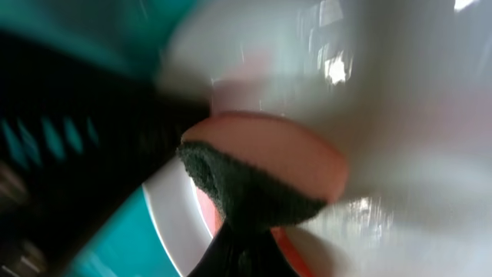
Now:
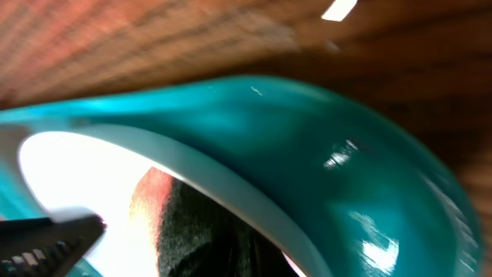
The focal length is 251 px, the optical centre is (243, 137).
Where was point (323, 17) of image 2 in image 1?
out of view
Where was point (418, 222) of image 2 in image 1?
out of view
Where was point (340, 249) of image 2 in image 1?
out of view
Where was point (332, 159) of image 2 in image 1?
out of view
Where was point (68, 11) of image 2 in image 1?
out of view
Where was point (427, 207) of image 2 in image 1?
out of view
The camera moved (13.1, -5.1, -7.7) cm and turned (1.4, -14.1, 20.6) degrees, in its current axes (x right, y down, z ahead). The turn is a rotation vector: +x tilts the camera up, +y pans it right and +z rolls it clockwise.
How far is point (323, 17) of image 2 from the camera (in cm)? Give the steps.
Match in image 1: out of view, so can't triangulate
Depth: about 5.5 cm
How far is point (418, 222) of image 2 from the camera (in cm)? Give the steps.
Match in image 1: out of view, so can't triangulate
Depth: about 6.8 cm
